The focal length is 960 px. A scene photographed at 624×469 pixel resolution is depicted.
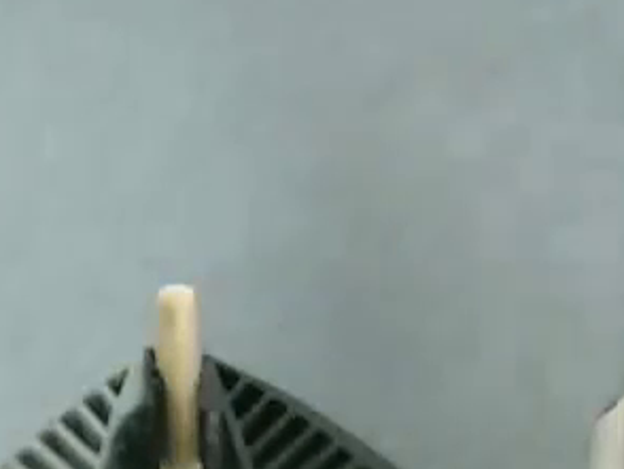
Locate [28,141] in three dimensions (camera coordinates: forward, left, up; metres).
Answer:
(0.392, 0.118, 0.039)

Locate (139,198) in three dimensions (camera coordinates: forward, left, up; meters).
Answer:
(0.390, 0.071, 0.015)

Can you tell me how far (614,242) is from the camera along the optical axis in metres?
0.416

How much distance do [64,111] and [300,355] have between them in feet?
0.473

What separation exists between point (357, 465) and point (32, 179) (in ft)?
1.014

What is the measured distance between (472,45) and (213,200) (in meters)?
0.146

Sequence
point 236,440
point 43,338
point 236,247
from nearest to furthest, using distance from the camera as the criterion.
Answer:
point 236,440 < point 43,338 < point 236,247

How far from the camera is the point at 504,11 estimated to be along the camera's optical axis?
1.507 ft

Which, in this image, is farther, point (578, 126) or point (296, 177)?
point (578, 126)

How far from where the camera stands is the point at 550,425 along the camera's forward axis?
14.86 inches

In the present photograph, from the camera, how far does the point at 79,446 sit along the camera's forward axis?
0.107 m

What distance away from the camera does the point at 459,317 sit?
391 millimetres

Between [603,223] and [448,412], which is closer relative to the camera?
[448,412]

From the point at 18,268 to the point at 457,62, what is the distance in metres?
0.216

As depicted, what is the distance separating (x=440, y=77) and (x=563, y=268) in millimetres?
102

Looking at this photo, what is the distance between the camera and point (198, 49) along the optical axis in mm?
424

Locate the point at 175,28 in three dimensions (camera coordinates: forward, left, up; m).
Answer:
(0.427, 0.062, 0.093)

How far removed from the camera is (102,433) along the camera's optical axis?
11.0cm

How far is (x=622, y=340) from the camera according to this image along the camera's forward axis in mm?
397

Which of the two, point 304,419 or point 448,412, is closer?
point 304,419

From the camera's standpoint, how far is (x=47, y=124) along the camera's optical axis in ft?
1.303

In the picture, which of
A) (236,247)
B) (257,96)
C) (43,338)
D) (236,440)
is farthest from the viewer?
(257,96)

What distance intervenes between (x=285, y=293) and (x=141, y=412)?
0.266 metres
